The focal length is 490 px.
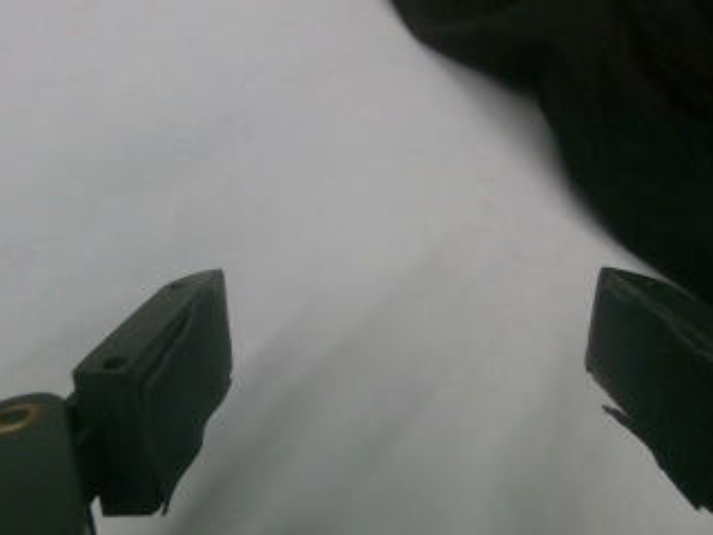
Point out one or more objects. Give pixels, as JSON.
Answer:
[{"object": "black cloth", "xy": [691, 143]}]

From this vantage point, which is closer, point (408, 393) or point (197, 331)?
point (197, 331)

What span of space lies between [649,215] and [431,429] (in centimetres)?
11.7

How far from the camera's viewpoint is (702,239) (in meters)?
0.17

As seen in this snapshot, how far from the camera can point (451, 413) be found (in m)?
0.13

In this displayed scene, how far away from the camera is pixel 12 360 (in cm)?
11.9

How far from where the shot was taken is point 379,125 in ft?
0.57

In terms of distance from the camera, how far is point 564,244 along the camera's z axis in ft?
0.54

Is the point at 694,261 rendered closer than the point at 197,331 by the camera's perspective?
No

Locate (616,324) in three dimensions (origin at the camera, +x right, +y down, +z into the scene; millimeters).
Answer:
(48, 10, 88)

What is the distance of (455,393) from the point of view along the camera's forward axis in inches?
5.23

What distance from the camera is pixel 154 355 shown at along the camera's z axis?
0.226 feet

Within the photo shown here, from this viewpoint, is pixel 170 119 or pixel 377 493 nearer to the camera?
pixel 377 493

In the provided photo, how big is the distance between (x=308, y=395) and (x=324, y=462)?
17 millimetres

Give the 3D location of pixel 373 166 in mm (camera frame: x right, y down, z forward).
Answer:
(6, -35, 166)

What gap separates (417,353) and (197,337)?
2.80 inches

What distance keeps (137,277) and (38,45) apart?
9.9 centimetres

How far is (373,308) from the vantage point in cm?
14.1
